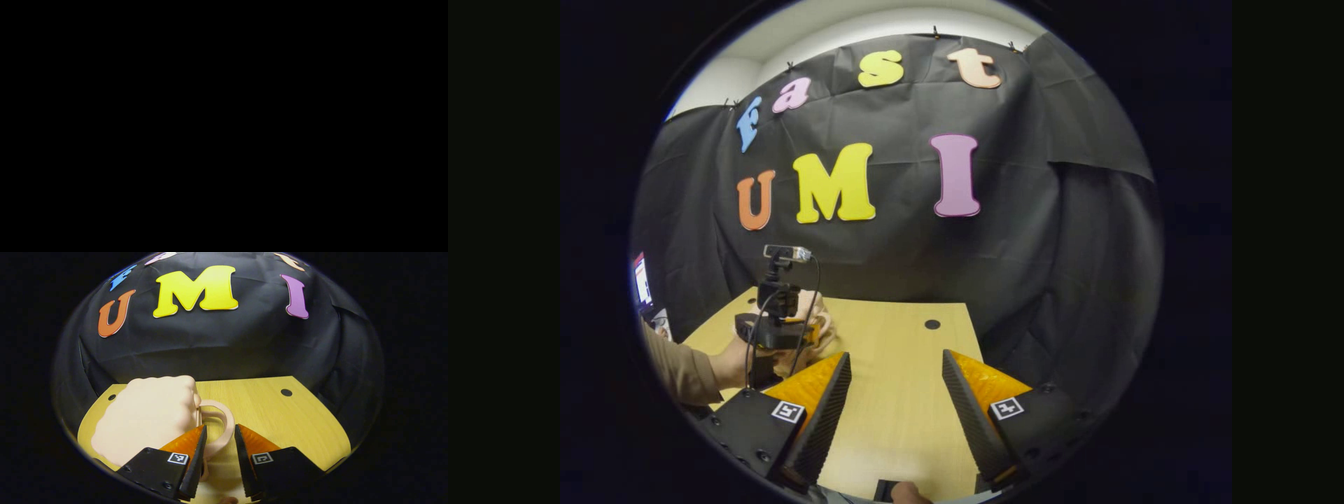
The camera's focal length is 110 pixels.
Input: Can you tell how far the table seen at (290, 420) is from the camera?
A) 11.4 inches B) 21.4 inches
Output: A
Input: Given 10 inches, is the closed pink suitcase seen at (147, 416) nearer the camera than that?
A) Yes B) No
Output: A
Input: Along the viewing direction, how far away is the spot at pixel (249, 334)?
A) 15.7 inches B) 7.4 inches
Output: A
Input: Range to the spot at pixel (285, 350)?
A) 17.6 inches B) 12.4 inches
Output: A
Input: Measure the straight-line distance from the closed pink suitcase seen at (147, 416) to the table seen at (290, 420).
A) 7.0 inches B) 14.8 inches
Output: B
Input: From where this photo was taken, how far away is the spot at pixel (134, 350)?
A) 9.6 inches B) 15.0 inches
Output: B
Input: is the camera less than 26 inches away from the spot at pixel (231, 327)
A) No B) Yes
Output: B
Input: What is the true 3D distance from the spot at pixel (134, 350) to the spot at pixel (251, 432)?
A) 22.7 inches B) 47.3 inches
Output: A
